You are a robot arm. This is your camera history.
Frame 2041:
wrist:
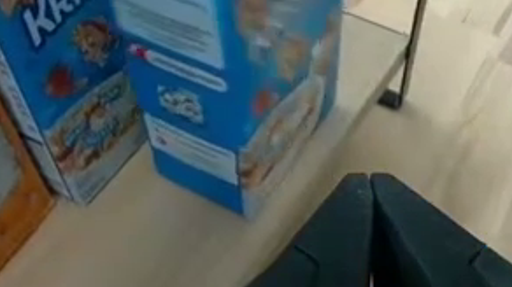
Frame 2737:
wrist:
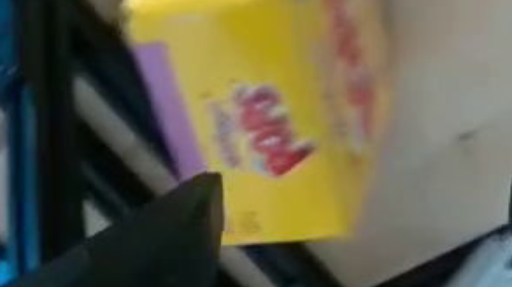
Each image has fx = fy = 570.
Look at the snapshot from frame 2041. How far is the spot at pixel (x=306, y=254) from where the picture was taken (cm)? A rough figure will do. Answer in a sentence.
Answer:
Looking through the camera, the spot at pixel (x=306, y=254) is about 7 centimetres away.
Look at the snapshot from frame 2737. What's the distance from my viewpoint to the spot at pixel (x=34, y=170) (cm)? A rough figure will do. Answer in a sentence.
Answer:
The spot at pixel (x=34, y=170) is at a depth of 21 centimetres.
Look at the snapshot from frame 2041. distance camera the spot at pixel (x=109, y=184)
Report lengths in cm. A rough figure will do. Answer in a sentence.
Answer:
From the look of it, the spot at pixel (x=109, y=184) is 23 centimetres from the camera.
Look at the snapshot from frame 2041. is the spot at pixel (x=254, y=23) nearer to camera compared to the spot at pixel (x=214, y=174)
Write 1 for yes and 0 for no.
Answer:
1
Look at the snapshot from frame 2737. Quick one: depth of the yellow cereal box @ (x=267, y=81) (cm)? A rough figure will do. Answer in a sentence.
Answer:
The z-distance from the camera to the yellow cereal box @ (x=267, y=81) is 13 centimetres.
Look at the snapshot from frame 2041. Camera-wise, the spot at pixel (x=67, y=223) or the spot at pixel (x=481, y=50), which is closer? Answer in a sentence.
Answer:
Between the spot at pixel (x=67, y=223) and the spot at pixel (x=481, y=50), the one closer to the camera is the spot at pixel (x=67, y=223).
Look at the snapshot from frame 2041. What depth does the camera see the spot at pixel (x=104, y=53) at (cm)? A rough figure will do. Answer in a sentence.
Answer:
The spot at pixel (x=104, y=53) has a depth from the camera of 20 centimetres.
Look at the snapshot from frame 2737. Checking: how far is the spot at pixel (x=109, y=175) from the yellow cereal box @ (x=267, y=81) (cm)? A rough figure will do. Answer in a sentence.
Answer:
The straight-line distance between the spot at pixel (x=109, y=175) and the yellow cereal box @ (x=267, y=81) is 18 centimetres.
